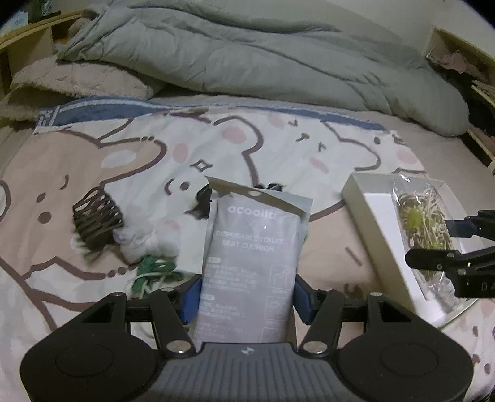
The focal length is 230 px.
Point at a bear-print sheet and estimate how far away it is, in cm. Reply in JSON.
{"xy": [152, 162], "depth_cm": 35.4}
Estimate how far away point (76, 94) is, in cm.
35.9
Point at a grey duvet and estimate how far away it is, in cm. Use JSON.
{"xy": [196, 46], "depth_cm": 48.0}
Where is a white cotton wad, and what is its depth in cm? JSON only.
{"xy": [141, 236], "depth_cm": 23.9}
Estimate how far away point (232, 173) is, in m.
0.362
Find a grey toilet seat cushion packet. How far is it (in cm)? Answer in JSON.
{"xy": [253, 245], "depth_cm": 13.5}
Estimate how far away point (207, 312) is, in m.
0.123
